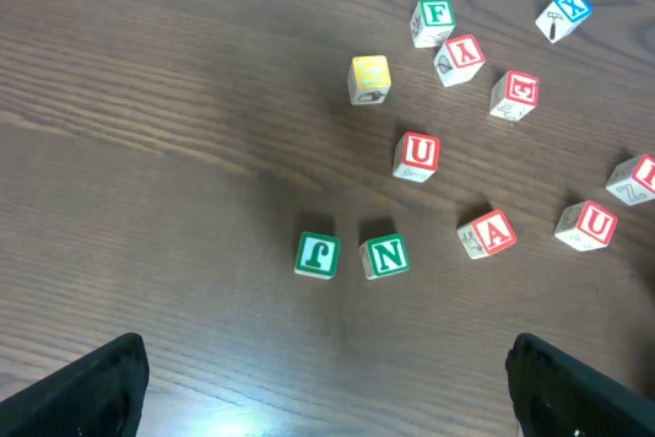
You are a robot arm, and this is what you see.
I'm about to grab the yellow-topped cube. How wide is it? (in cm) No need to be exact.
4 cm
Please report the distance between the lens and the yellow-topped cube. (in cm) No need to be exact.
35 cm
Give me the depth of the block located at (x=638, y=181). (in cm) No need to be exact.
35 cm
